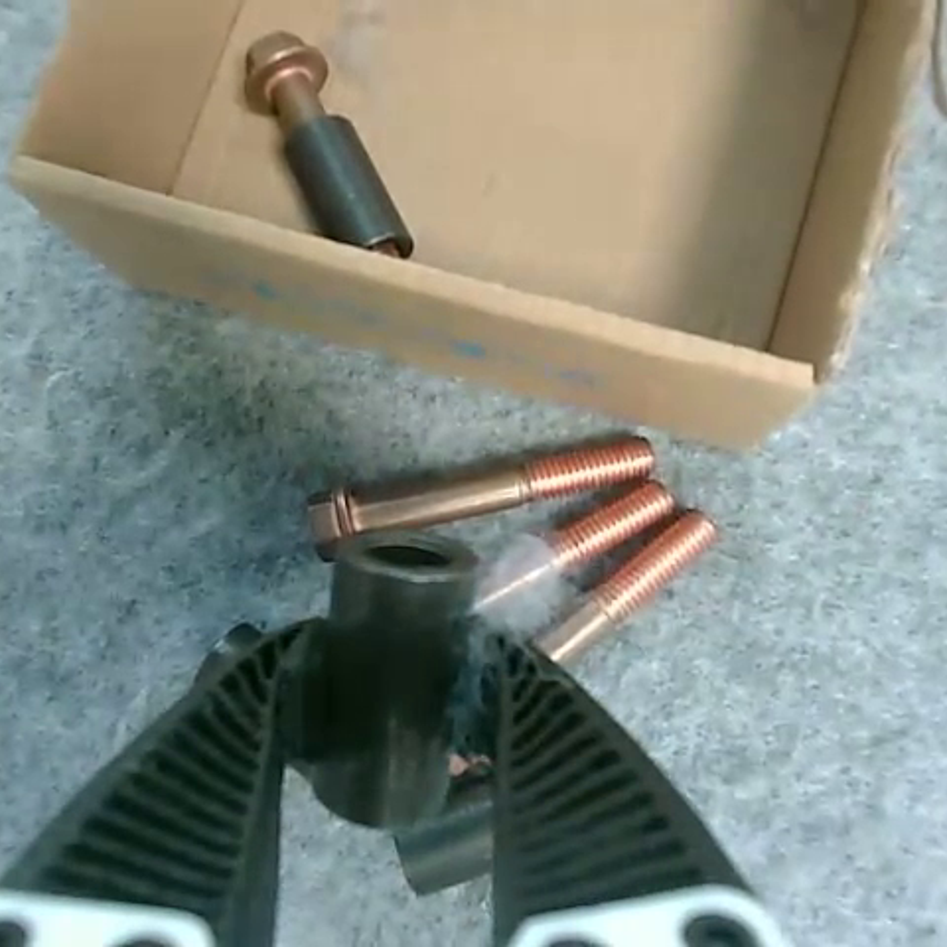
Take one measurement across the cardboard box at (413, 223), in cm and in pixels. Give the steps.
Physical span: about 15.3 cm
Opposite edges: (58, 223), (878, 223)
Span in pixels = 878 - 58 = 820 px
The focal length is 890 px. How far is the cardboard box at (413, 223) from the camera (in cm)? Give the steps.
Distance = focal length * physical span / span in pixels = 890 * 15.3 / 820 = 16.6 cm
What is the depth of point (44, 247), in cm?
22.1
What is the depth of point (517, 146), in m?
0.207
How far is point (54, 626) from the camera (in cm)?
20.4
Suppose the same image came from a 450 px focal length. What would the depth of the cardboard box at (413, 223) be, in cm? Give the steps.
Distance = focal length * physical span / span in pixels = 450 * 15.3 / 820 = 8.4 cm
